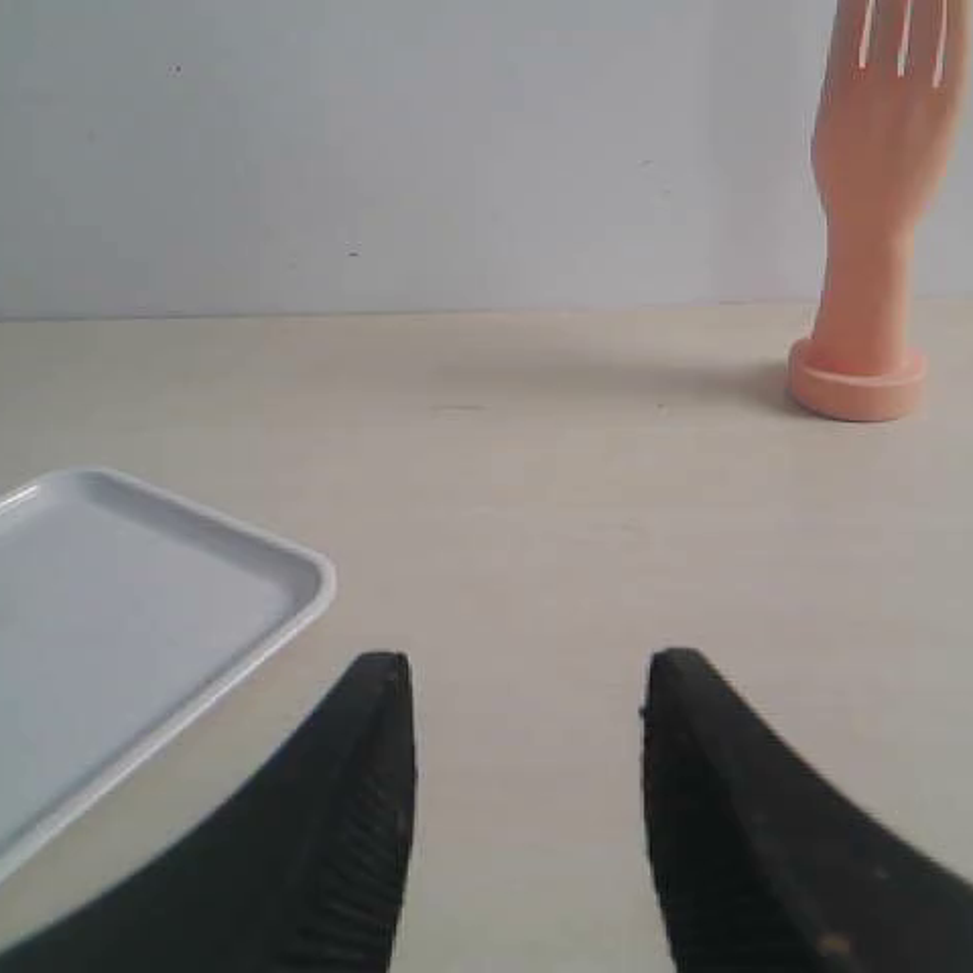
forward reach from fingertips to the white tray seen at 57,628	10 inches
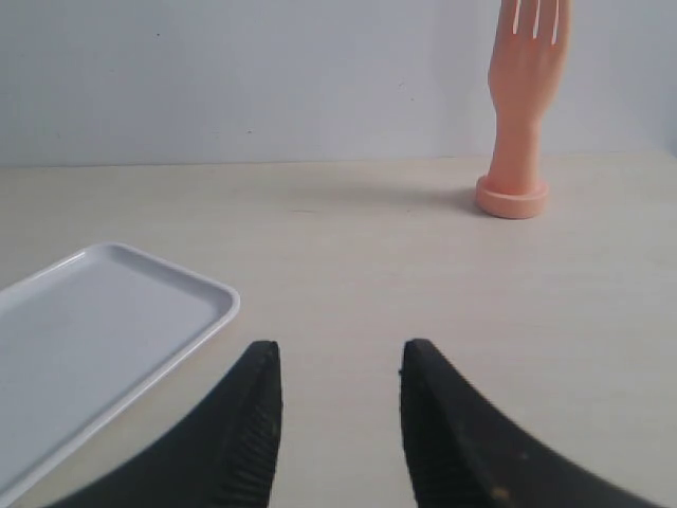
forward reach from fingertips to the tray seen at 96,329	10 inches
